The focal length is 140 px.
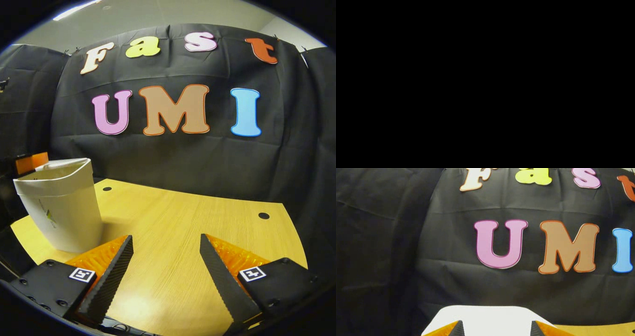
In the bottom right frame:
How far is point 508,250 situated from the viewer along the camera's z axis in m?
0.661

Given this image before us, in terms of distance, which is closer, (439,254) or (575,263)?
(575,263)

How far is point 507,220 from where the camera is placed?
0.660m

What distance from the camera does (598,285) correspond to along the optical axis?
0.484m

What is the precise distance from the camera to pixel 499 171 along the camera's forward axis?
72.3 centimetres

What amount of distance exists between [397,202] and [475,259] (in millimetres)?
583

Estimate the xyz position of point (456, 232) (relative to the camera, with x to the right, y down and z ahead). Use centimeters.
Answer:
(-17.7, -13.2, 77.9)

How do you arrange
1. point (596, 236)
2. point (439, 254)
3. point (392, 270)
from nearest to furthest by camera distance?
point (596, 236) < point (392, 270) < point (439, 254)

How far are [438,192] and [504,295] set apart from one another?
0.906m

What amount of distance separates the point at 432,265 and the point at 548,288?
708 mm

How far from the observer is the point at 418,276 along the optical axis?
85.2cm

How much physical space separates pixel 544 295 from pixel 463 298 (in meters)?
0.472

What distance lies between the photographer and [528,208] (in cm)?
62.5

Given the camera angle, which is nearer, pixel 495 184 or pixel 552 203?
pixel 552 203

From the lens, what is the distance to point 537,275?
0.609 metres

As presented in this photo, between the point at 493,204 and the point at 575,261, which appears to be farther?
the point at 493,204

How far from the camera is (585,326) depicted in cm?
44.2

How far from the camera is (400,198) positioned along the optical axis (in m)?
0.589

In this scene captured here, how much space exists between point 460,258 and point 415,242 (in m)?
0.335

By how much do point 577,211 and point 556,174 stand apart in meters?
0.303

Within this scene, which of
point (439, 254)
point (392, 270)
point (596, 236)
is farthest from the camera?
point (439, 254)

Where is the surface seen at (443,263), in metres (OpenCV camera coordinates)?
(-0.263, 0.078, 0.801)

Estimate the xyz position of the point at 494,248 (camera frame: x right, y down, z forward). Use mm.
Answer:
(49, -22, 686)
